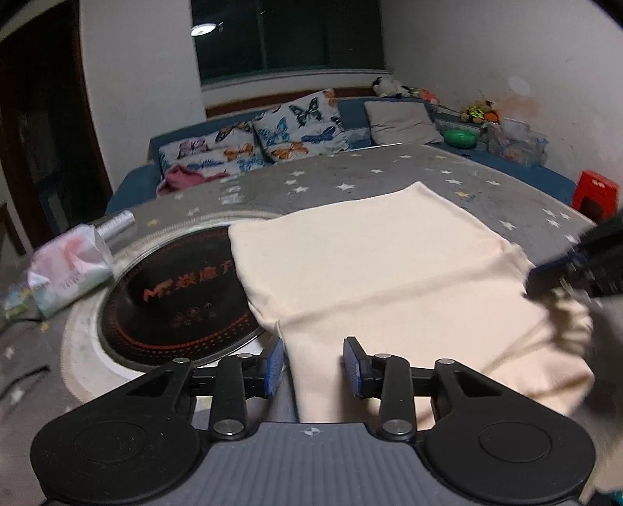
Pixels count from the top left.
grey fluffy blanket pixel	Grey fluffy blanket not found
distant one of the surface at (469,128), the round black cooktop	The surface at (469,128)
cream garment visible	Yes
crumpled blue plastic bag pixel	Not in frame
